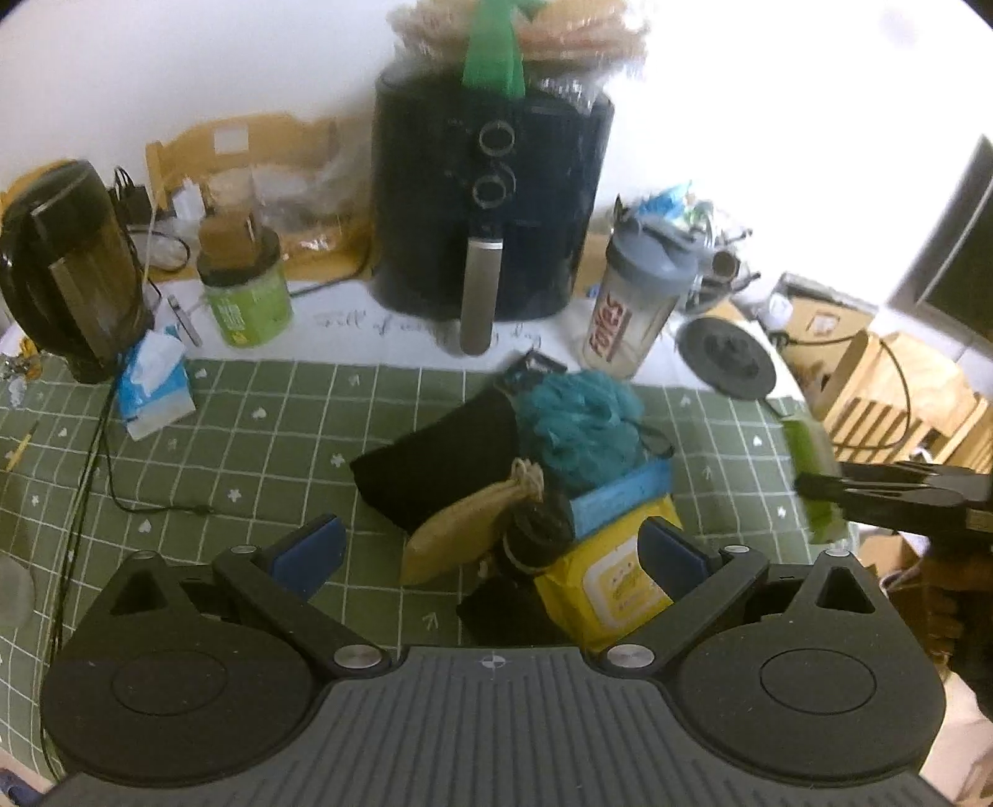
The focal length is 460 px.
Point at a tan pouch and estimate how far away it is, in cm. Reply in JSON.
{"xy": [457, 536], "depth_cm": 29.9}
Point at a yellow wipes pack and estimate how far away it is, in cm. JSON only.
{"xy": [597, 592], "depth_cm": 31.6}
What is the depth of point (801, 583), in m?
0.074
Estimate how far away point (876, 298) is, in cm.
83.0
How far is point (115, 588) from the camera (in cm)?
6.2
